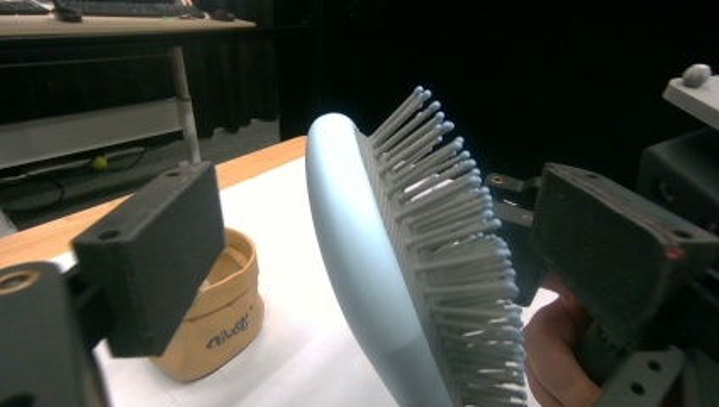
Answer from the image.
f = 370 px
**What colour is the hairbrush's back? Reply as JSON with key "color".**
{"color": "light blue"}

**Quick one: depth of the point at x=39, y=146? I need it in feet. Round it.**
4

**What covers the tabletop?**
A white sheet

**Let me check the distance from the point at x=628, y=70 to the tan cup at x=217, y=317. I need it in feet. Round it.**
4

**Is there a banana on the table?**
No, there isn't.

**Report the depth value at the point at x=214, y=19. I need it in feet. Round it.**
4

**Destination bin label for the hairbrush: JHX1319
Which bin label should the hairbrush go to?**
The hairbrush should go to the bin labelled JHX1319.

